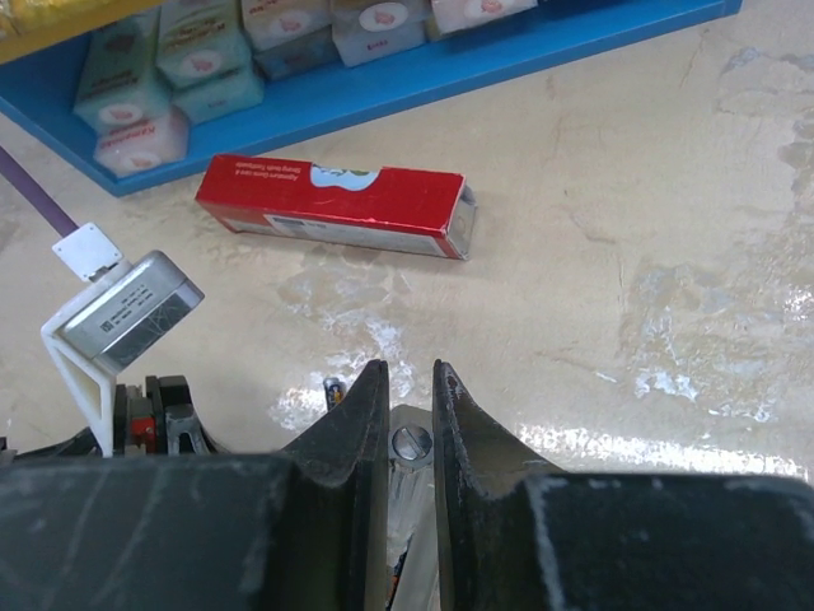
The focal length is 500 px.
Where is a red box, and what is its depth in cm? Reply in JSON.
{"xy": [391, 209], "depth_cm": 29.4}
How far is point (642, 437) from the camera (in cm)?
25.2
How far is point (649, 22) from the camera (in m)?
0.34
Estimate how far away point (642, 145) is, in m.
0.32
